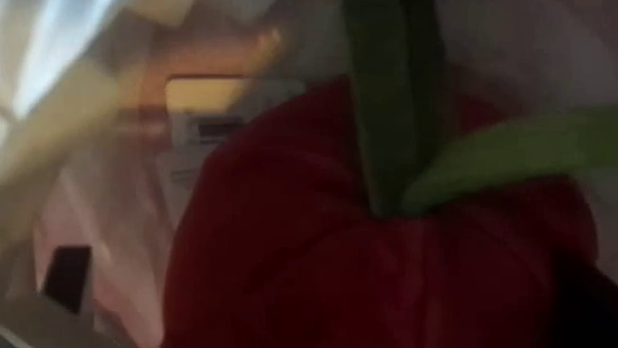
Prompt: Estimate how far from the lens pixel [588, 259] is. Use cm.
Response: The camera is 17.2 cm from pixel [588, 259].

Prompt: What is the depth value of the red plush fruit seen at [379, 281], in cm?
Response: I'd say 15.1 cm.

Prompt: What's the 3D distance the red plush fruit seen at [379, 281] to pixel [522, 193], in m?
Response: About 0.032 m, straight-line.

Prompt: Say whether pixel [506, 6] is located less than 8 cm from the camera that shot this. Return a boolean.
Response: false

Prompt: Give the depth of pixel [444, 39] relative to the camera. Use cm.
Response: Looks like 17.4 cm.

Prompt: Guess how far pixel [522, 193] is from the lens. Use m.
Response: It's 0.161 m away.

